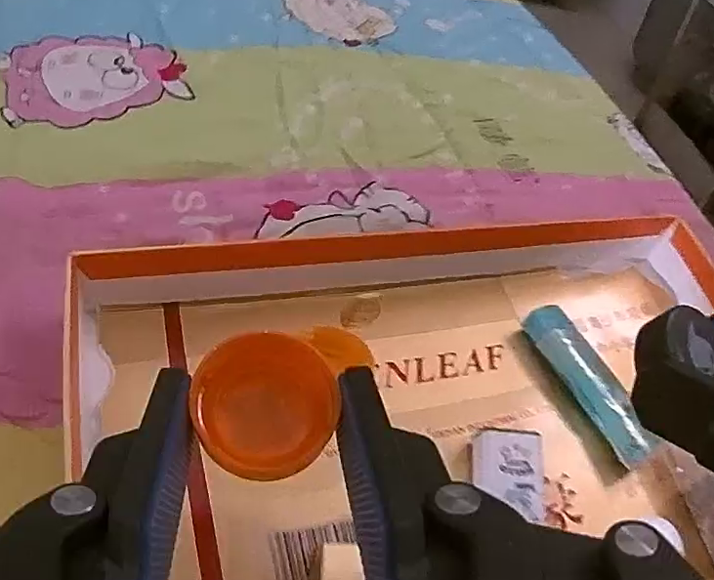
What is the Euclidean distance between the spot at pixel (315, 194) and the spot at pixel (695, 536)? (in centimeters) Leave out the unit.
23.8
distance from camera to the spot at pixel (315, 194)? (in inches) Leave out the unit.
11.3
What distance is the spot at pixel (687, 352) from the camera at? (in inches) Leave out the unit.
5.4
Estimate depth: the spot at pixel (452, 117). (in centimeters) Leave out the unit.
36.0
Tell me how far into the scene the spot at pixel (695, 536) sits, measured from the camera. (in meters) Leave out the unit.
0.211
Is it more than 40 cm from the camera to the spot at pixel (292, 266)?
no
